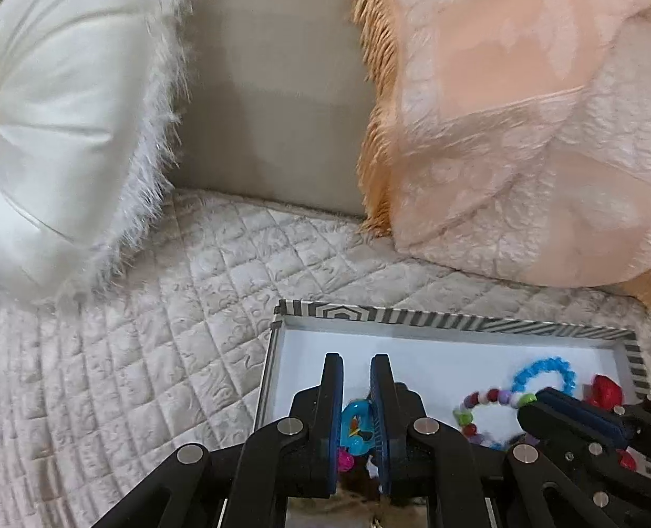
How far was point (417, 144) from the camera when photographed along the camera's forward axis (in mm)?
202

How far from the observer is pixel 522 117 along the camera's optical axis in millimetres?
174

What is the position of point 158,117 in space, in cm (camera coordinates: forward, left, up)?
(19.7, 12.3, 10.8)

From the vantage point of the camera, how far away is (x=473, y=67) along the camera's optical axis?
16.3cm

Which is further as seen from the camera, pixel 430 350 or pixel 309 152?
pixel 309 152

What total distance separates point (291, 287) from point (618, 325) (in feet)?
1.158

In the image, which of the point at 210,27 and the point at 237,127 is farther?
the point at 237,127

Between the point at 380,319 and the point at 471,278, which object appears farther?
the point at 471,278

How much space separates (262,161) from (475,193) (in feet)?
0.683

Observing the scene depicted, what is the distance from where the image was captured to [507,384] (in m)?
0.208

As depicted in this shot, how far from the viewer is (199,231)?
313 mm

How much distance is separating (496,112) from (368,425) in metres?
0.198

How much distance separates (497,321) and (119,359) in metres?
0.295

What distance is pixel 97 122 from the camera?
0.546 ft

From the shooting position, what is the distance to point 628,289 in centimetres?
23.8

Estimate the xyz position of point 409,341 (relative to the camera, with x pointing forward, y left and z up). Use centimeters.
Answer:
(23.0, -6.2, -5.7)

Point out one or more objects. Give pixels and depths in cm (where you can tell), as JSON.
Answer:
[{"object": "round white cushion", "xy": [54, 118]}, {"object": "multicoloured bracelet", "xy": [356, 425]}, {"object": "quilted bed cover", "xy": [122, 365], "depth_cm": 21.4}]

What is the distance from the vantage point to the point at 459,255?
0.906 ft
